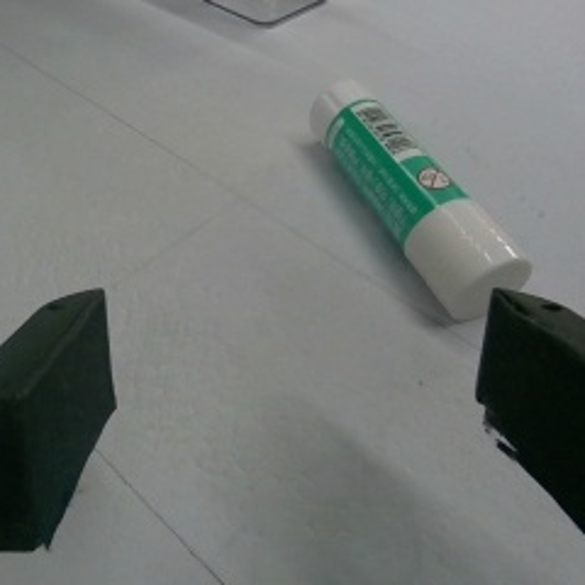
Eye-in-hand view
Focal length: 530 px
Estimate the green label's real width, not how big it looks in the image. ~0.9 inches.
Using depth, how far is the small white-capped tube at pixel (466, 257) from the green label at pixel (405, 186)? ~1.2 inches.
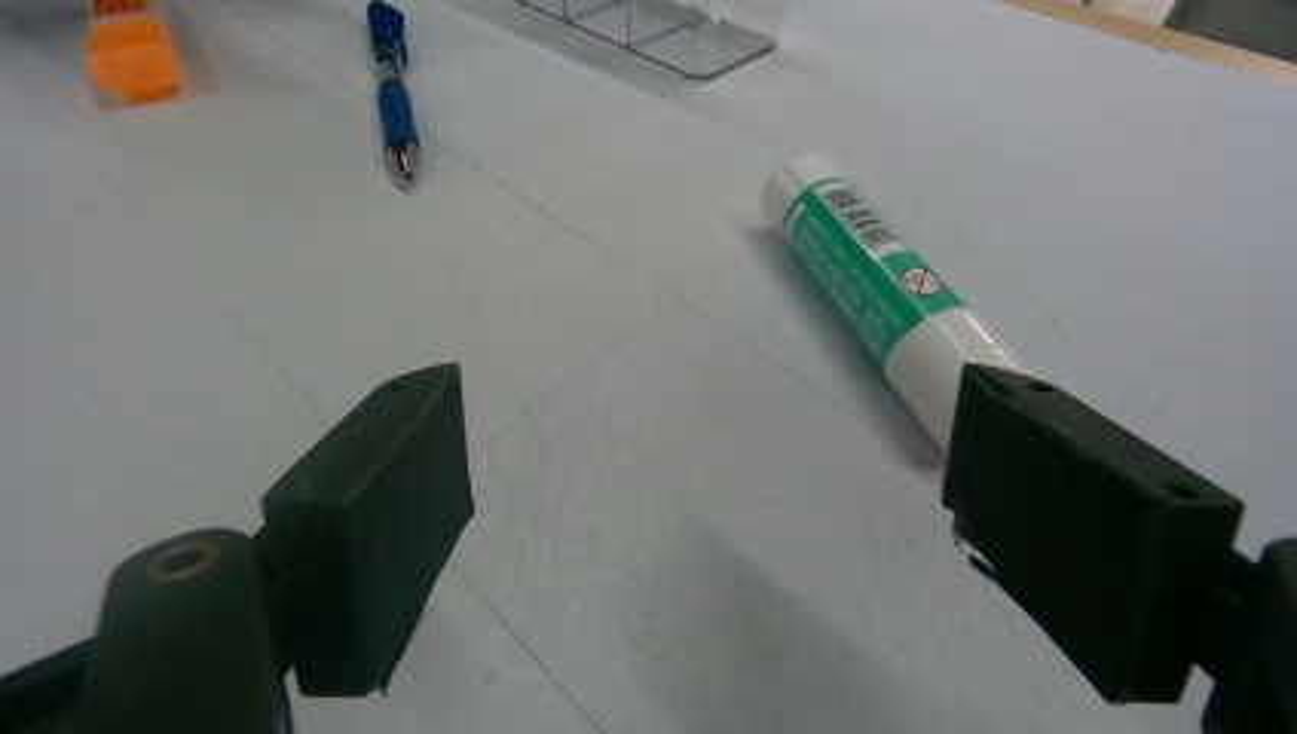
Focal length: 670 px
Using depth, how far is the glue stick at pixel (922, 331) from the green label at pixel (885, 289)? ~0.6 inches.
